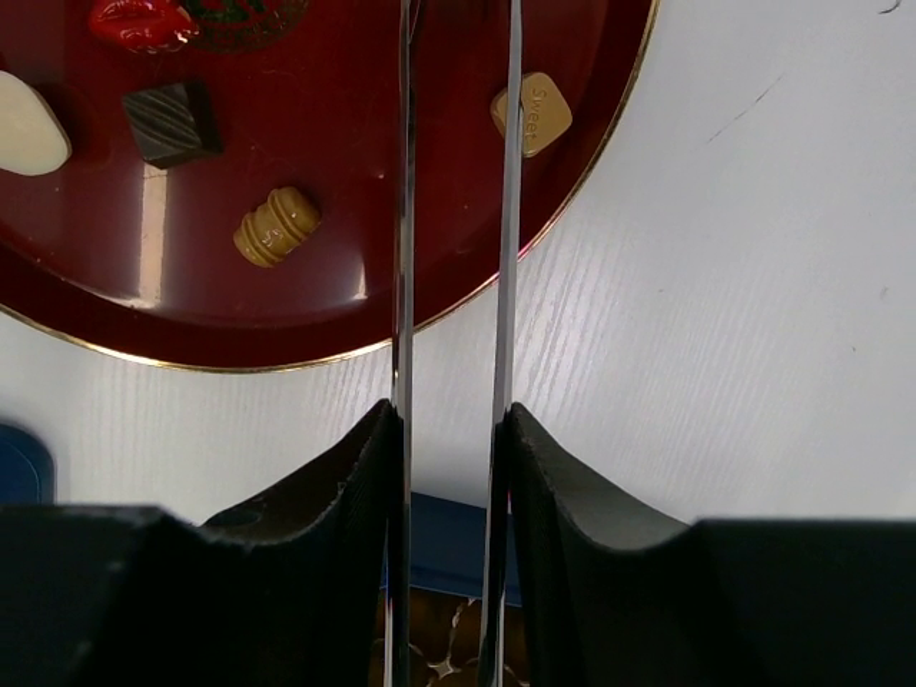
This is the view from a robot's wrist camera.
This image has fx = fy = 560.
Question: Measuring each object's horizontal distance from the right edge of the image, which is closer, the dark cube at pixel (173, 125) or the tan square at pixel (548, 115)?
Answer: The tan square.

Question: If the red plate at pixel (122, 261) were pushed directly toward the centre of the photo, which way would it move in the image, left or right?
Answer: Right.

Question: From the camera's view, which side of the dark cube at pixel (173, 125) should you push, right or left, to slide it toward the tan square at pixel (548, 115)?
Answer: Left.

